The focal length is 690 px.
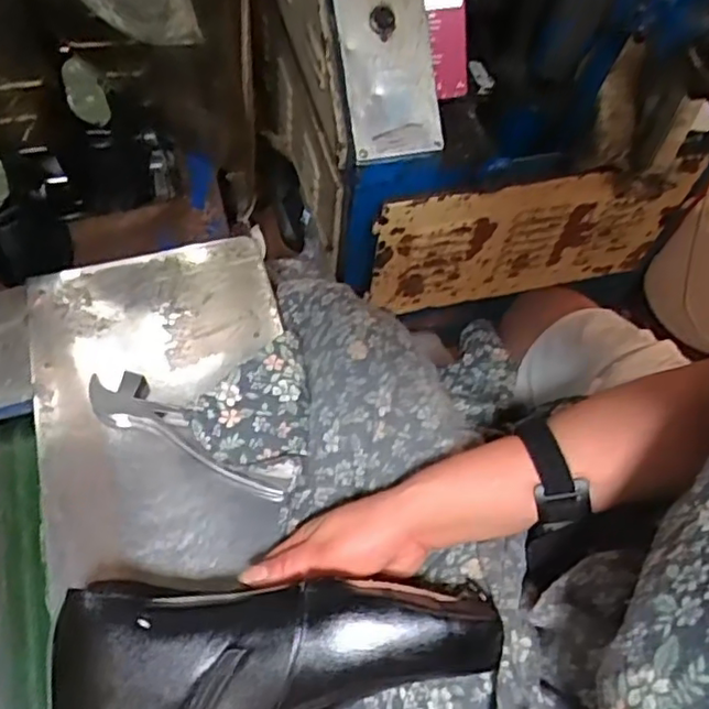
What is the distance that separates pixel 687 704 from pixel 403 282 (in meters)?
1.016

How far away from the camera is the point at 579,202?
45.76 inches

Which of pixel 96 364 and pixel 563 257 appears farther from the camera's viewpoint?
pixel 563 257

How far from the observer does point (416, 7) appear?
3.139 ft

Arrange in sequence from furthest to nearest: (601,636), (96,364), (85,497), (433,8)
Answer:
(433,8) → (96,364) → (85,497) → (601,636)

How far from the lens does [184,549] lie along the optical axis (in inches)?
21.31

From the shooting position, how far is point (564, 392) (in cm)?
68.2

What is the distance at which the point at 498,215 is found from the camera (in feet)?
3.740

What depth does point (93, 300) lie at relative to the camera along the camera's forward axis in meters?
0.653

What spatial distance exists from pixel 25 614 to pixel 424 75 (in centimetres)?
85.3

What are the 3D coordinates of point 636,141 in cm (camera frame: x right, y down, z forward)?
(44.1, -33.3, 107.8)

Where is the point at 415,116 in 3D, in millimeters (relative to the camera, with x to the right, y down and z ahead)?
(86, -334, 967)

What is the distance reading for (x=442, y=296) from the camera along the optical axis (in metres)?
1.300

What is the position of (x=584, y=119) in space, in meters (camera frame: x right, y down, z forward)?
(0.340, -0.348, 1.021)

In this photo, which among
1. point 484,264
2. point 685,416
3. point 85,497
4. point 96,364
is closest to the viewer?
point 685,416

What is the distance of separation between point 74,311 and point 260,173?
0.706m

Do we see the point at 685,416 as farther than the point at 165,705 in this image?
Yes

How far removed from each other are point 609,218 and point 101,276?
0.918m

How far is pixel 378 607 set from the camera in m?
0.415

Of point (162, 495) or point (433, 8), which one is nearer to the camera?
point (162, 495)

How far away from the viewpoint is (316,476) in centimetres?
54.7

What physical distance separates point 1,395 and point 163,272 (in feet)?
0.602

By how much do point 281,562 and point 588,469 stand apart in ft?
0.710
